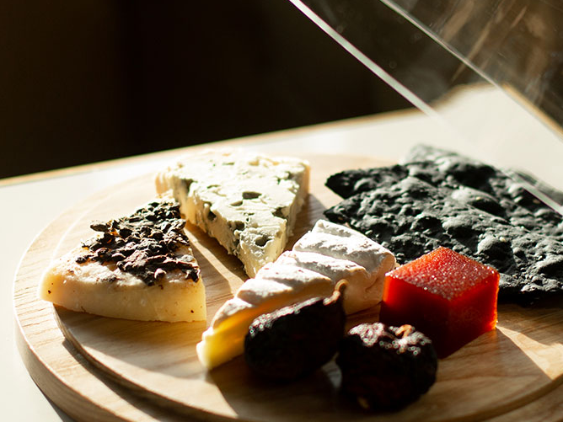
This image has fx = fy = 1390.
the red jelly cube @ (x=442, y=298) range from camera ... 57.0 cm
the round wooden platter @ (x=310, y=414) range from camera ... 53.9 cm
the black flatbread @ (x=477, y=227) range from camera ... 66.6 cm
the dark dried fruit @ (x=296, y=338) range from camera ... 54.4 cm
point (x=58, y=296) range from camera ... 60.9 cm
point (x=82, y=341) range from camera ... 58.3 cm
